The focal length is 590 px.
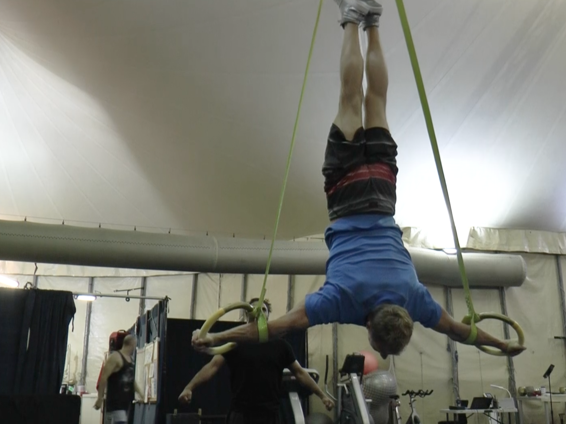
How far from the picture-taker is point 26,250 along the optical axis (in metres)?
7.05

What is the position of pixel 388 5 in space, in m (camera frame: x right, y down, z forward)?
(1.01, -1.98, 5.63)

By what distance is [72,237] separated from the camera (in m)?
7.21

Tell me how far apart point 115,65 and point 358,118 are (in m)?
3.99

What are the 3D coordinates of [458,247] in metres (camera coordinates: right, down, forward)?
(0.85, 0.17, 2.83)

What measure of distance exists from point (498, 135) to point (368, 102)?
15.2 ft

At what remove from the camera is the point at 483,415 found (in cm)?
846

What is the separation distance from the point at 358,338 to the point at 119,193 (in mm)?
4083

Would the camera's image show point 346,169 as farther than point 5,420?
No

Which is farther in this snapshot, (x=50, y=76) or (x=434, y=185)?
(x=434, y=185)

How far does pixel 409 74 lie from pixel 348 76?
3488 mm

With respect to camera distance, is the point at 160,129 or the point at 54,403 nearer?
the point at 54,403

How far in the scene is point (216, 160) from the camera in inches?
305

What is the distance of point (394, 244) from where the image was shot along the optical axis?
9.46 feet

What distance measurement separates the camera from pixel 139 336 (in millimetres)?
9023

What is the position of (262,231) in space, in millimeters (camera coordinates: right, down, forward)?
(-316, 312, 9381)

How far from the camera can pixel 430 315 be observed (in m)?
2.79

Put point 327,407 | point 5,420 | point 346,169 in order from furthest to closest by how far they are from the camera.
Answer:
point 5,420, point 327,407, point 346,169

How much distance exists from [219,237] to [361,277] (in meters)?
5.31

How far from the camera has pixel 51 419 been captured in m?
5.54

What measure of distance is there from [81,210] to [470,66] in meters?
5.95

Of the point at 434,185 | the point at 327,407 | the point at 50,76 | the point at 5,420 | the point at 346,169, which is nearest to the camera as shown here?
the point at 346,169

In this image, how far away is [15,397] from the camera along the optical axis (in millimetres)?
5501
